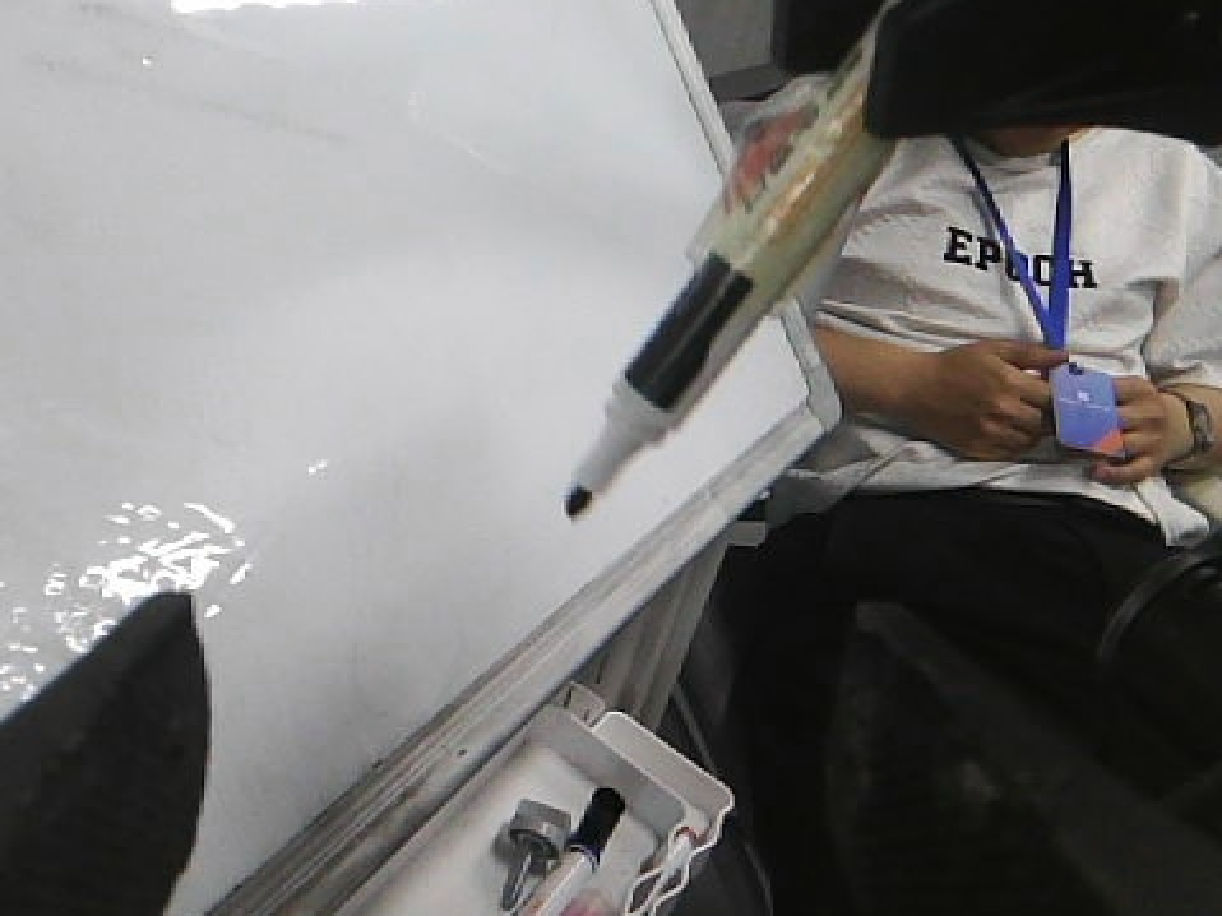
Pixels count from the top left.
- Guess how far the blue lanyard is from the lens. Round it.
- 106 centimeters or so.
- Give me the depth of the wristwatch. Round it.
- Roughly 109 centimeters from the viewpoint.
